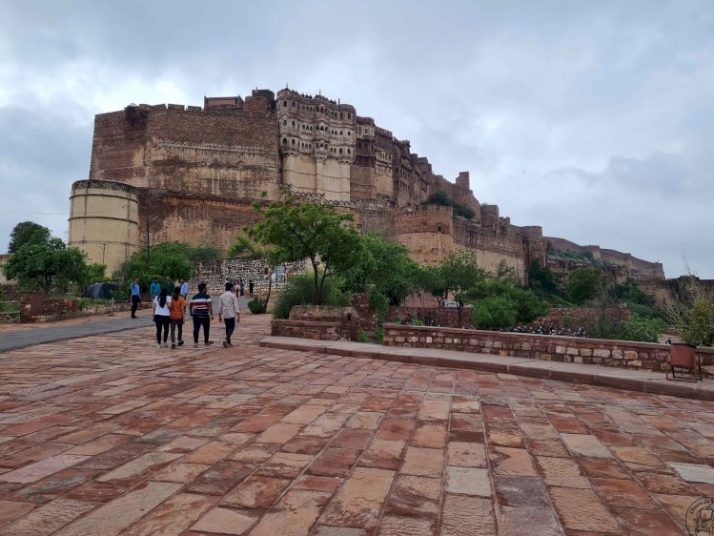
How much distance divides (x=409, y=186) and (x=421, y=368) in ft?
181

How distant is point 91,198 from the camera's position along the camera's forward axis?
1411 inches

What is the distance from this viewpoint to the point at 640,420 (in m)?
4.34

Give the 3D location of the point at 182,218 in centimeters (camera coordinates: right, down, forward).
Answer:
(-1432, -404, 4159)

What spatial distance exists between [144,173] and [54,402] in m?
46.8

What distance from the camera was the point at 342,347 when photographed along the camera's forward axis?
8.39 metres

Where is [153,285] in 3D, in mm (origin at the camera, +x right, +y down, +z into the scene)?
(-5006, 434, 12498)

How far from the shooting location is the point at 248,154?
48.9 meters

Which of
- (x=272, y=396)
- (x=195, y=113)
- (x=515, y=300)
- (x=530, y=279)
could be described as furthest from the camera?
(x=530, y=279)

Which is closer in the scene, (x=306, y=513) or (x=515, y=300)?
(x=306, y=513)

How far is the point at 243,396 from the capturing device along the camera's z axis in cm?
486

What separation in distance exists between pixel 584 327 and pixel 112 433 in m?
23.3

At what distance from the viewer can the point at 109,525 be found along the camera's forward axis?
7.18 feet

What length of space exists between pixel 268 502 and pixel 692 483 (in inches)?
92.3

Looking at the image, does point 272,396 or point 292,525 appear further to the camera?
point 272,396

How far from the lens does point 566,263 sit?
62.9 metres

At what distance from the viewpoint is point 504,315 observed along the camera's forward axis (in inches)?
1040

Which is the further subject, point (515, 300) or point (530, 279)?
point (530, 279)

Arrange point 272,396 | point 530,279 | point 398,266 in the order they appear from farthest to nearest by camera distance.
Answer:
point 530,279
point 398,266
point 272,396

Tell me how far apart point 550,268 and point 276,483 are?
62.7 m

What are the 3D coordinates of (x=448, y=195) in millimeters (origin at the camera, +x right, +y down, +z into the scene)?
(12020, -9451, 66129)

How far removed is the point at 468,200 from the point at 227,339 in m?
62.7

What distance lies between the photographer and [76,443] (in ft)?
10.9
